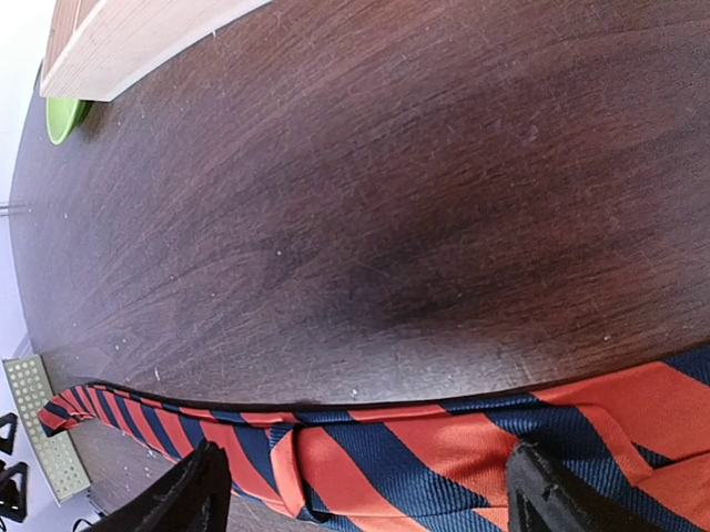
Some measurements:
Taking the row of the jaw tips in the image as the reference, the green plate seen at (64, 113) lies above it.
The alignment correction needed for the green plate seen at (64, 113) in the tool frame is 271mm left and 112mm up.
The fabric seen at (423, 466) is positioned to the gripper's right.
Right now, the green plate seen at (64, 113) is 367mm from the gripper tips.
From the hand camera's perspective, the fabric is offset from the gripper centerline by 12mm down.
